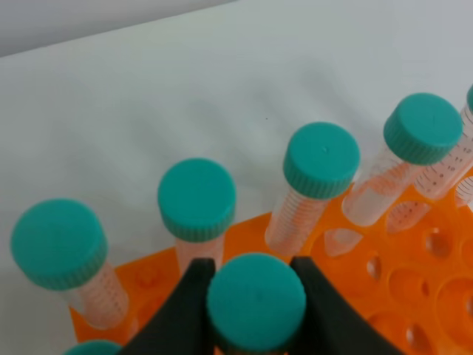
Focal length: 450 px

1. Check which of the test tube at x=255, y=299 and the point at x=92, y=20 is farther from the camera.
The point at x=92, y=20
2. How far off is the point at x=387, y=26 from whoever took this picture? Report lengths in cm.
33.3 centimeters
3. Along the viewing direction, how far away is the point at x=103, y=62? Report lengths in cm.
29.2 centimeters
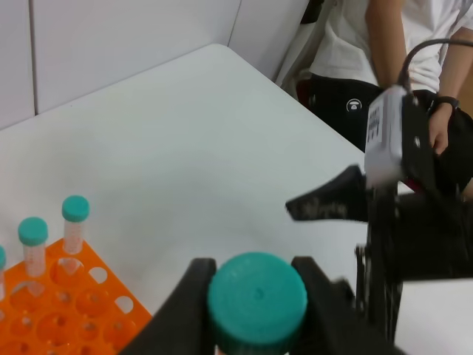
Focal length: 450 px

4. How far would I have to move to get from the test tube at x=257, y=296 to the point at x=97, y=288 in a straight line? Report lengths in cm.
32.2 centimeters
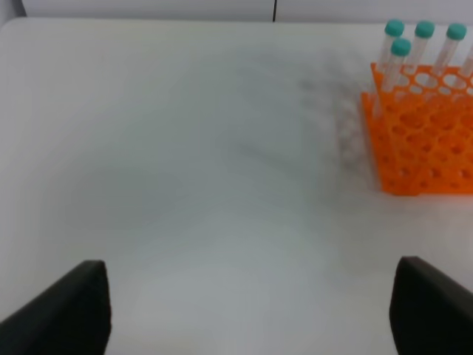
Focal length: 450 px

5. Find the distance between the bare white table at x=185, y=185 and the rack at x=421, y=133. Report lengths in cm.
27.5 centimeters
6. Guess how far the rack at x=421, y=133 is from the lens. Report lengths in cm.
51.5 centimeters
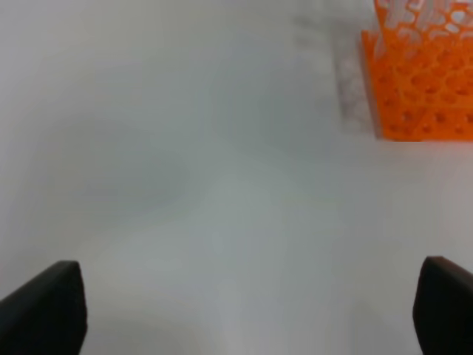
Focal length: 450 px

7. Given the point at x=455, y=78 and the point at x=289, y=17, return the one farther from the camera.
The point at x=289, y=17
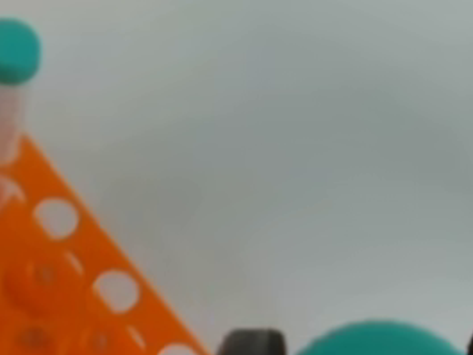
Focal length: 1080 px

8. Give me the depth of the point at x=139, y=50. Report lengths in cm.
47.8 centimeters
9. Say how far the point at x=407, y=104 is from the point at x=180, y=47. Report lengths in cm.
10.8 centimeters
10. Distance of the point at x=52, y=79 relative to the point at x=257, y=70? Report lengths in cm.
9.0 centimeters
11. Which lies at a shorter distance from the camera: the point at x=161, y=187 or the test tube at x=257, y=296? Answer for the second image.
The test tube at x=257, y=296
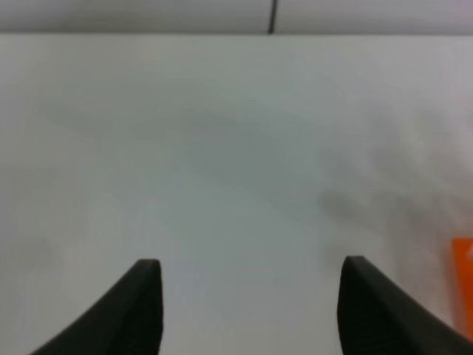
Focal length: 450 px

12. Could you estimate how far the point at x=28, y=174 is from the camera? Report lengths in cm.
29.1 centimeters
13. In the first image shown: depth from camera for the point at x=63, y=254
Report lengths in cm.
10.8 centimeters
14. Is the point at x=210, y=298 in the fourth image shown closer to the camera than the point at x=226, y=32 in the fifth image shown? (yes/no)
Yes
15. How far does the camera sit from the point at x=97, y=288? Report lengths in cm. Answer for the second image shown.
38.3 centimeters
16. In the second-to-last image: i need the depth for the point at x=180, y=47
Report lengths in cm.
48.3 centimeters
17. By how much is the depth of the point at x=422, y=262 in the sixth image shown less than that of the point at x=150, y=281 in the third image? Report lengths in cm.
15.3 centimeters
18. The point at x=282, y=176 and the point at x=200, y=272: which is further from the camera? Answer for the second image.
The point at x=282, y=176
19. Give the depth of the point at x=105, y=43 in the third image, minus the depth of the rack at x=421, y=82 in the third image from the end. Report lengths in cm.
21.8 centimeters
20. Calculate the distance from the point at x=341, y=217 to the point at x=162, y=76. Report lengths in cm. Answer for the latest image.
16.5 centimeters
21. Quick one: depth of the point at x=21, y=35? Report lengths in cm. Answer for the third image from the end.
52.3 centimeters
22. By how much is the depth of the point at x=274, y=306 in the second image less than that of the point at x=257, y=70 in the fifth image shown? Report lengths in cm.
39.4 centimeters
